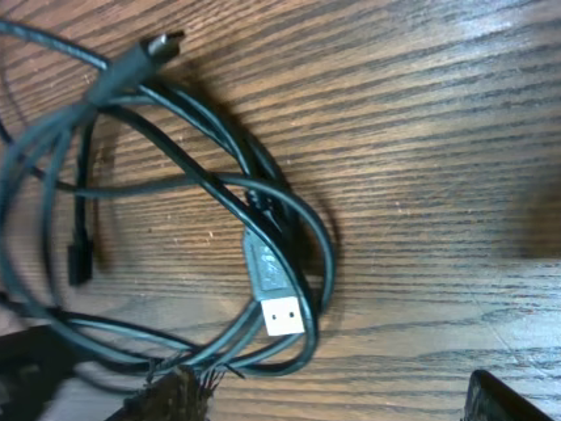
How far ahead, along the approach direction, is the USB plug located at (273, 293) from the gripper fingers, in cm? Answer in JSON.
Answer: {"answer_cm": 5.1}
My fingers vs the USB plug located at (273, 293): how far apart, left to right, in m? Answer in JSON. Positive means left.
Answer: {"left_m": 0.023}
